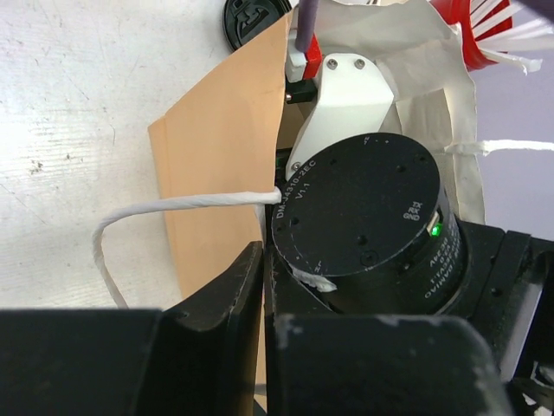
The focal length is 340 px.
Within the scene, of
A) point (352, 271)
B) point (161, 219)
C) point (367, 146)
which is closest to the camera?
point (352, 271)

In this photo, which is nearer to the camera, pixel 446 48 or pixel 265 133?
pixel 265 133

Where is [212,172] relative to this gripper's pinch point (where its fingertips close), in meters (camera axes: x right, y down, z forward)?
(-0.033, -0.041, 0.058)

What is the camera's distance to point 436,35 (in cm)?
17.3

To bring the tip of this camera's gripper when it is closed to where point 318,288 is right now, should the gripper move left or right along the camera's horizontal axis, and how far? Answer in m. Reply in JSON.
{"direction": "right", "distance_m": 0.019}

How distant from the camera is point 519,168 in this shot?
581 millimetres

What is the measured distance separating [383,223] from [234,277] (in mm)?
48

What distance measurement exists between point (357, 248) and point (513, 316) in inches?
2.57

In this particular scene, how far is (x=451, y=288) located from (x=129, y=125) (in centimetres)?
32.3

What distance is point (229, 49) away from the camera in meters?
0.392

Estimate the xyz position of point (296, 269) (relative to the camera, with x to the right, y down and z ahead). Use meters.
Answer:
(0.007, 0.019, 0.111)

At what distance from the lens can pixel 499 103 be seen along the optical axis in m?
0.591

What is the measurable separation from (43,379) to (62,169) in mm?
334

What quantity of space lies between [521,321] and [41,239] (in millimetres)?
350

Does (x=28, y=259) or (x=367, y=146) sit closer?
(x=367, y=146)

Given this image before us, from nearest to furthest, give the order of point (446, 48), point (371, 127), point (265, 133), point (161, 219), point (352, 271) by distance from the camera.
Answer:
1. point (352, 271)
2. point (265, 133)
3. point (446, 48)
4. point (371, 127)
5. point (161, 219)

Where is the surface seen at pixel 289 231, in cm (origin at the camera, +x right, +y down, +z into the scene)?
(0.5, 0.7, 12.0)

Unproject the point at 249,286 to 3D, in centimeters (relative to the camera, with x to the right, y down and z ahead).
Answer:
(-0.7, 2.1, 9.6)

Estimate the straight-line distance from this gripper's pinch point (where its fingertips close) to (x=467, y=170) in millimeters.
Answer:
123

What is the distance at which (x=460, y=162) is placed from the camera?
0.186m

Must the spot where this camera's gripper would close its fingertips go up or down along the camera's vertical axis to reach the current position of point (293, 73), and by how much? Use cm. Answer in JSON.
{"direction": "up", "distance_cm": 8.6}

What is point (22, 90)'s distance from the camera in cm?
29.1

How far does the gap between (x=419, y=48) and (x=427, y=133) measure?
0.155ft

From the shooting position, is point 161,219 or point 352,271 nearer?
point 352,271

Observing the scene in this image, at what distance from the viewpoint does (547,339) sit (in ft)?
0.374

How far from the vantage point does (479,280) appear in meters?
0.120

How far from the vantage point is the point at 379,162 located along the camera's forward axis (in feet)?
0.385
